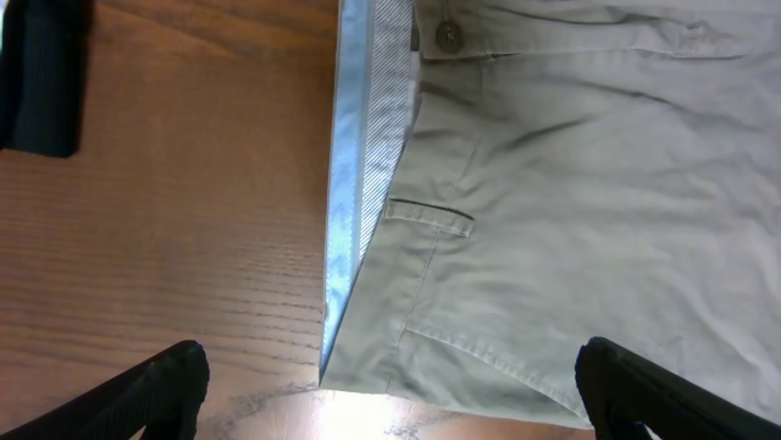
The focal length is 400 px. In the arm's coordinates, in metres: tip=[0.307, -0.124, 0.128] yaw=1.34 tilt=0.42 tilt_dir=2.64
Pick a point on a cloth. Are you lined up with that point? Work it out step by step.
Cloth: at (579, 226)
Spot straight below the gripper: (365, 272)
Error right in the picture ≈ 0.120 m
Error up in the picture ≈ 0.024 m
Picture right, in the arm's axes = (cos(yaw), sin(yaw)) = (cos(1.34), sin(1.34)) = (0.229, 0.973)
Picture up, in the arm's axes = (-sin(yaw), cos(yaw)) = (-0.973, 0.229)
Move = error right · picture right + error up · picture up = 0.120 · (0.229, 0.973) + 0.024 · (-0.973, 0.229) = (0.004, 0.122) m
Goal = tip + move = (0.307, -0.124) + (0.004, 0.122) = (0.311, -0.002) m
Distance to move = √(0.004² + 0.122²) = 0.122 m
Lined up (within 0.02 m)? 0.122 ≥ 0.02, so no
